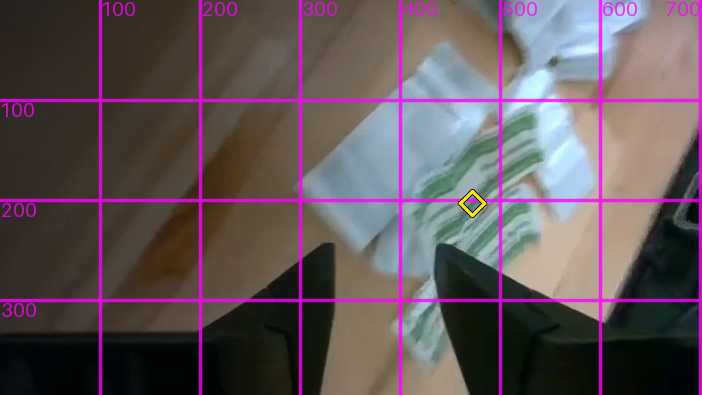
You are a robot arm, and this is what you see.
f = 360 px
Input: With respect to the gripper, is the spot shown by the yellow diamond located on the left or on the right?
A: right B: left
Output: A
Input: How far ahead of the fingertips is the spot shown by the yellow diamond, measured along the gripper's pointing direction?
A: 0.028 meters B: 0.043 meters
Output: B
